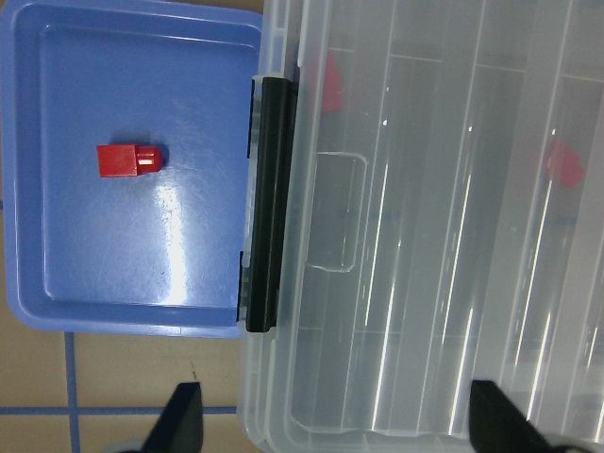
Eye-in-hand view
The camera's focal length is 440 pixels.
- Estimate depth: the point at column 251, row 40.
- 436 mm.
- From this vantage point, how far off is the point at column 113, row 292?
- 478 mm.
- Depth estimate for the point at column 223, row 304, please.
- 491 mm.
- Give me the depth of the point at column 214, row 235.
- 475 mm.
